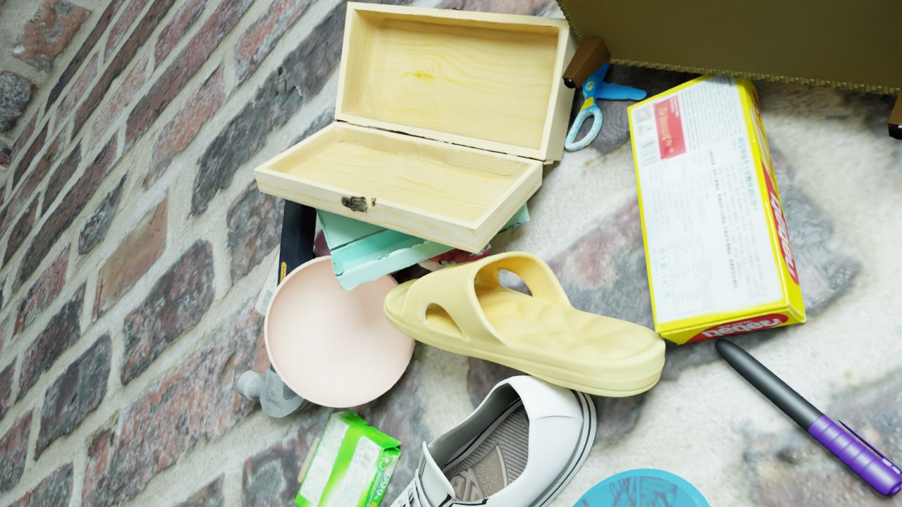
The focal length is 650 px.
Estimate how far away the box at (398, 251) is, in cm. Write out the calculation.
Edge pixels: (318, 224), (530, 218)
True size parallel to the image plane: about 20.6 cm
Size in pixels = sqrt((530 - 318)^2 + (224 - 218)^2) = 212 px
Distance from the camera = focal length * true size / size in pixels = 650 * 20.6 / 212 = 63.2 cm
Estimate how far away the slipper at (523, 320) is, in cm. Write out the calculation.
Edge pixels: (395, 286), (663, 370)
True size parallel to the image plane: about 23.1 cm
Size in pixels = sqrt((663 - 395)^2 + (370 - 286)^2) = 281 px
Distance from the camera = focal length * true size / size in pixels = 650 * 23.1 / 281 = 53.4 cm
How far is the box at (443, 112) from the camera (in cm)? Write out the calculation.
Edge pixels: (260, 190), (567, 25)
True size parallel to the image plane: about 33.4 cm
Size in pixels = sqrt((567 - 260)^2 + (190 - 25)^2) = 349 px
Distance from the camera = focal length * true size / size in pixels = 650 * 33.4 / 349 = 62.2 cm
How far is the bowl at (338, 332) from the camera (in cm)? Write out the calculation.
Edge pixels: (328, 257), (328, 407)
True size parallel to the image plane: about 15.6 cm
Size in pixels = 407 - 257 = 150 px
Distance from the camera = focal length * true size / size in pixels = 650 * 15.6 / 150 = 67.6 cm
